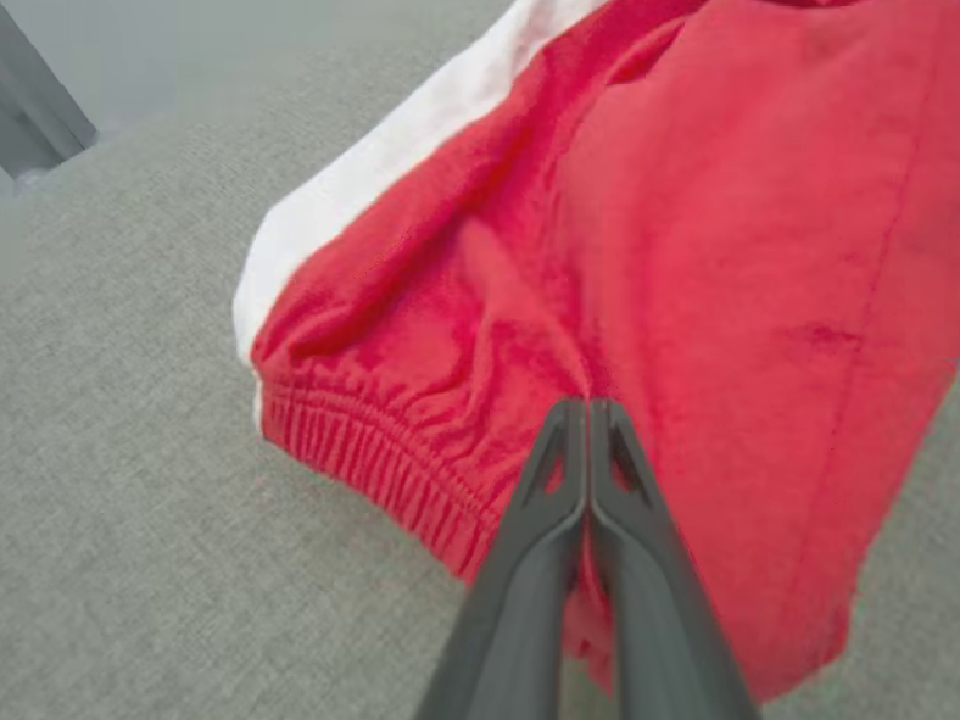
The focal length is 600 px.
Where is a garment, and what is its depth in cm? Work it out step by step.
Pixel: (657, 218)
Edges: (379, 124), (957, 357)
Size in the image = sqrt((957 - 379)^2 + (357 - 124)^2) = 623 px
Physical size: about 16.2 cm
Depth = focal length * physical size / size in the image = 600 * 16.2 / 623 = 15.6 cm
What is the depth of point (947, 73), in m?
0.135
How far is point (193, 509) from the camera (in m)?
0.149
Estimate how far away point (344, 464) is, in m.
0.127
